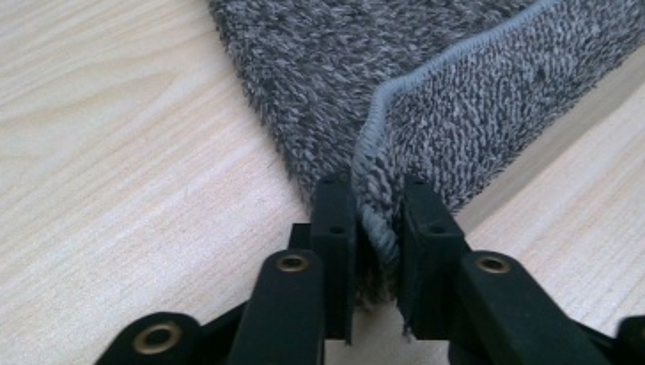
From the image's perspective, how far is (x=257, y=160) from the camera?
5.28 inches

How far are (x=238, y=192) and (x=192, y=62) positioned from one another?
6.4 cm

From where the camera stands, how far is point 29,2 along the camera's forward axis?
180 mm

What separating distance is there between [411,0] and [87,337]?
167mm

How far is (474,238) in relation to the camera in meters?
0.114

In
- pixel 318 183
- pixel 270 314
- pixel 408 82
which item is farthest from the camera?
pixel 408 82

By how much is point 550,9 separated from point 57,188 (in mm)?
184

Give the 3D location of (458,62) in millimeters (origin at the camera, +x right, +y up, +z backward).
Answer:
(43, 38, -120)

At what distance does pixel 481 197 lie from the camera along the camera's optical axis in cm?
11.3

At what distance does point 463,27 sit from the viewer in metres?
0.149

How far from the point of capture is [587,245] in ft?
0.374

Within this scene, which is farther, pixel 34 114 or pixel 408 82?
pixel 34 114

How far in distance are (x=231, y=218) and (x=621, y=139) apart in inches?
5.43

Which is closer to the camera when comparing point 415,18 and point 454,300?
point 454,300

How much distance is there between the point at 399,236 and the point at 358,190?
1.6 cm

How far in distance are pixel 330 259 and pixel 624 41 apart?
0.148 meters

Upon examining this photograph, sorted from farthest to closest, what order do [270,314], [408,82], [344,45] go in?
1. [344,45]
2. [408,82]
3. [270,314]

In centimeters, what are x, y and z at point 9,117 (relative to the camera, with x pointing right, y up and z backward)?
(-11.7, 2.4, -14.8)

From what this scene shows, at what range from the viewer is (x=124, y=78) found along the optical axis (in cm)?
15.5

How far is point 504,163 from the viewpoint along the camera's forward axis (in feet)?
0.382

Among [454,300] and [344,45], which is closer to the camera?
[454,300]

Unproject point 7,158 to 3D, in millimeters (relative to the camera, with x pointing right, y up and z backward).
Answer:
(-110, 8, -139)

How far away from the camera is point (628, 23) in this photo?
13.7 centimetres
